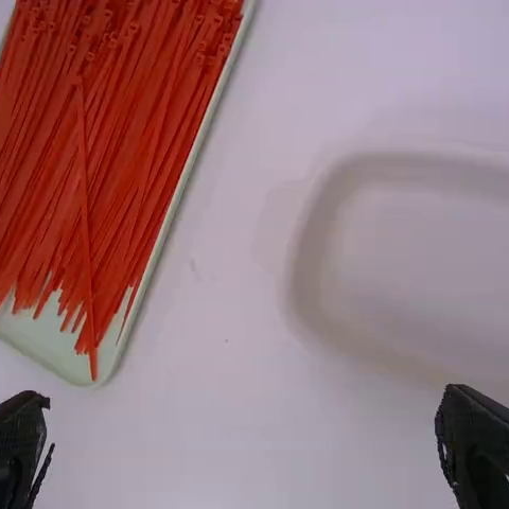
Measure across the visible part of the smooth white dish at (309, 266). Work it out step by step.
True size ≈ 13.9 cm
Edge pixels: (428, 378), (452, 154)
Size in pixels = √((452 - 428)² + (378 - 154)²) = 225 px
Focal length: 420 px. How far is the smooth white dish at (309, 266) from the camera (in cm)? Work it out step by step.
Distance = focal length × true size / size in pixels = 420 × 13.9 / 225 = 25.9 cm
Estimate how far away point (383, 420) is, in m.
0.271
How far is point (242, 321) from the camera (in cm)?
31.2
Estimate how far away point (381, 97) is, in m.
0.298
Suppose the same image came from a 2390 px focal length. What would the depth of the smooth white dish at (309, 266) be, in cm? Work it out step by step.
Distance = focal length × true size / size in pixels = 2390 × 13.9 / 225 = 147.6 cm
